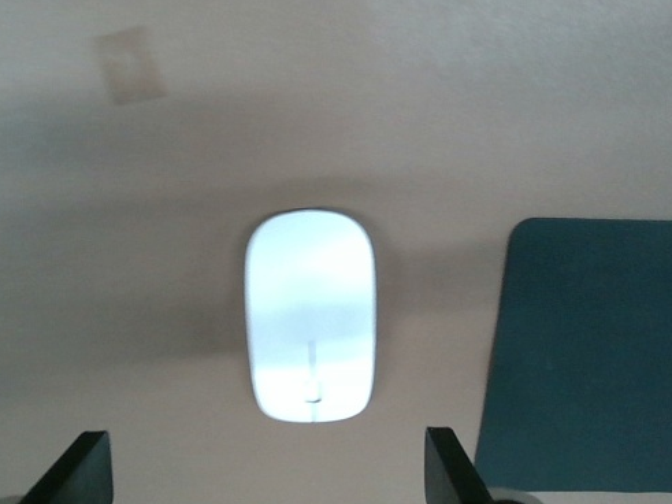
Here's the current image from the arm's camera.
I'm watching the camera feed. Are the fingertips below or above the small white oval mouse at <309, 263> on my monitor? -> Below.
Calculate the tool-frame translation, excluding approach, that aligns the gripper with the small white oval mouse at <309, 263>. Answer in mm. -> Right 13 millimetres and up 43 millimetres.
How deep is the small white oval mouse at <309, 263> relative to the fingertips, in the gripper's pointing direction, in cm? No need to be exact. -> 9 centimetres.
